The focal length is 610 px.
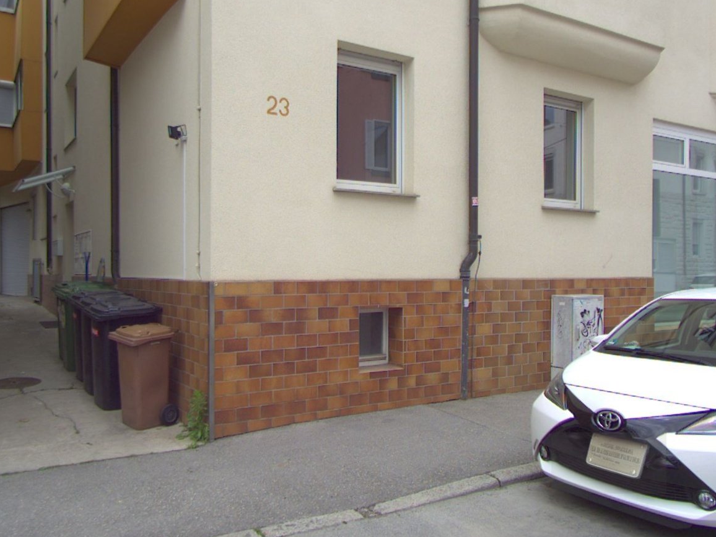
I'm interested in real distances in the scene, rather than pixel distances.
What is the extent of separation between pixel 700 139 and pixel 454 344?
21.1ft

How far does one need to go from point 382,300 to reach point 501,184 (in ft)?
7.33

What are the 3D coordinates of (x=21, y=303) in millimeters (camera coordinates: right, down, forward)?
(-8166, 826, 14045)

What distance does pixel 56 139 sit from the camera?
12.1 m

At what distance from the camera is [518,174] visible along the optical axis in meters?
7.72

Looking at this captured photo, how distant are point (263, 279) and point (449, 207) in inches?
98.1

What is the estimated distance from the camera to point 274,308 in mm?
5676

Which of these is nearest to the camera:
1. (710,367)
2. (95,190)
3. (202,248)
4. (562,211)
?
(710,367)

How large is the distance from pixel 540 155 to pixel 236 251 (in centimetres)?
603

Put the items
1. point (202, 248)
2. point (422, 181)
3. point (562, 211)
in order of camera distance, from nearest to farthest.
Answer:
point (202, 248), point (422, 181), point (562, 211)

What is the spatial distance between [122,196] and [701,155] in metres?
9.19

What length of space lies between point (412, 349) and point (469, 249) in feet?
4.40

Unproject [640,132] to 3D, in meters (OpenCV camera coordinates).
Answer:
(3.99, -1.86, 9.17)

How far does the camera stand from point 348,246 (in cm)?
623

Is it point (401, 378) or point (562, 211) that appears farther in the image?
point (562, 211)

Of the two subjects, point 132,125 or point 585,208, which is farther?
point 585,208

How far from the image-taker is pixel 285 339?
225 inches

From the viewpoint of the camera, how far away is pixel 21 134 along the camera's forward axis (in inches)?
570

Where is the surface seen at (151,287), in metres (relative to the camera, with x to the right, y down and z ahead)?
(-2.27, 0.19, 6.50)

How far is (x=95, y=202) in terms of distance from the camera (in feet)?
29.7

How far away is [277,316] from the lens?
5.65m

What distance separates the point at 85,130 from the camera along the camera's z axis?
31.7 feet

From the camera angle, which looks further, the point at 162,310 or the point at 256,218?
the point at 162,310
